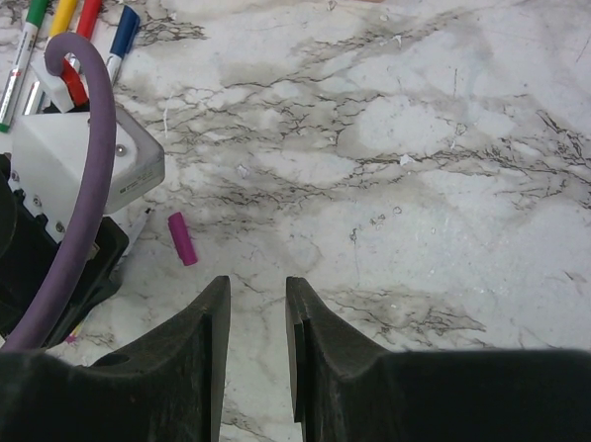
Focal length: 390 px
The gap from the gripper tips to the blue cap at [130, 21] is around 11 in.
Lining my fingers up with the purple cap at [178, 228] takes a sideways move of 3 in left.
Compared with the jaws, the pen at [7, 116] is off to the left.
Counting only the direction the gripper points, the purple cap at [178, 228] is ahead of the jaw tips by 5 in.
The approach depth from the fingertips to the pen at [7, 116] is about 9 in.
